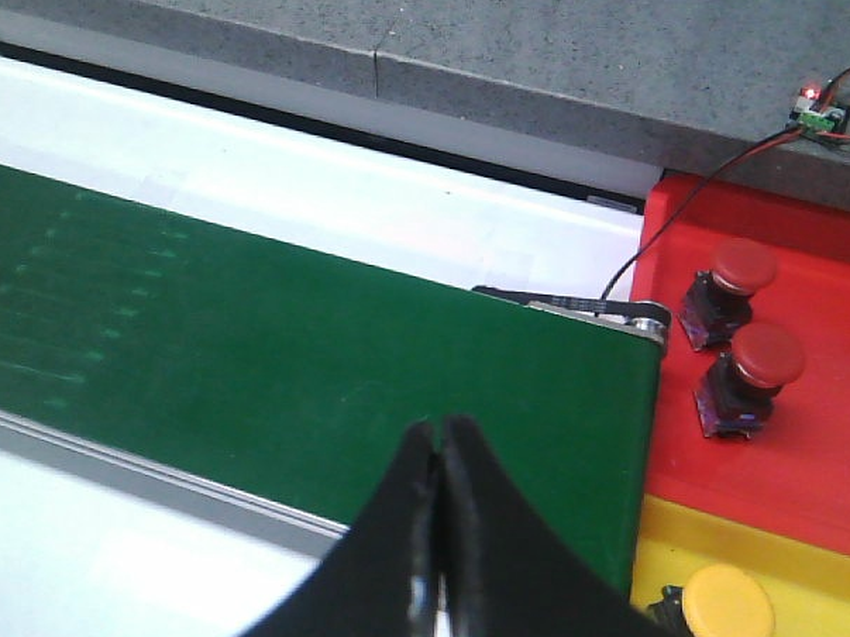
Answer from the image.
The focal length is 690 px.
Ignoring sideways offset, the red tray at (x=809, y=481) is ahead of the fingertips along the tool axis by 24 cm.
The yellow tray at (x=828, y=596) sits 34 cm from the gripper's fingertips.
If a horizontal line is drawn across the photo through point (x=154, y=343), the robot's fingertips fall below it.
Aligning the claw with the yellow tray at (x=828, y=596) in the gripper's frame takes 20 cm right and 21 cm down.
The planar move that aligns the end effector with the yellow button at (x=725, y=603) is 12 cm right and 16 cm down.
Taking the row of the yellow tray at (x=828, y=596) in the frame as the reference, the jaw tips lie above it.
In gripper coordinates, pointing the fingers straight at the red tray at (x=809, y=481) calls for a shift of 21 cm right and 18 cm down.
